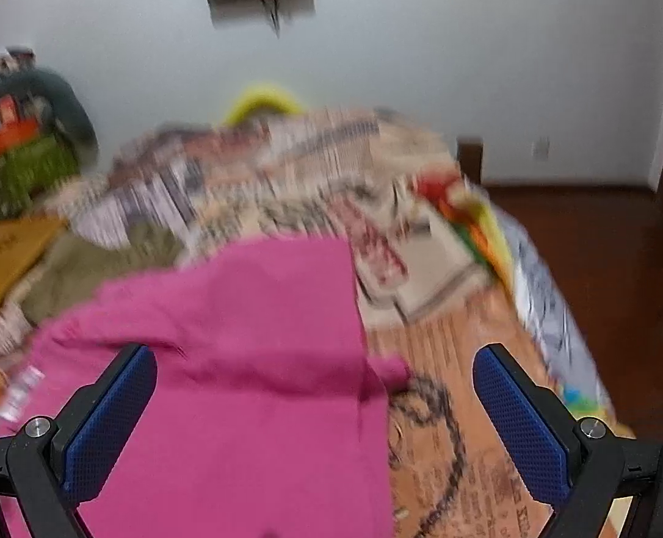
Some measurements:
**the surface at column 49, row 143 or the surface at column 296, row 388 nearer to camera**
the surface at column 296, row 388

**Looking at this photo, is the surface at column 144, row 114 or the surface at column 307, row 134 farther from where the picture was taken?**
the surface at column 144, row 114

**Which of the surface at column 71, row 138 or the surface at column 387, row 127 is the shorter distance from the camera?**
the surface at column 387, row 127

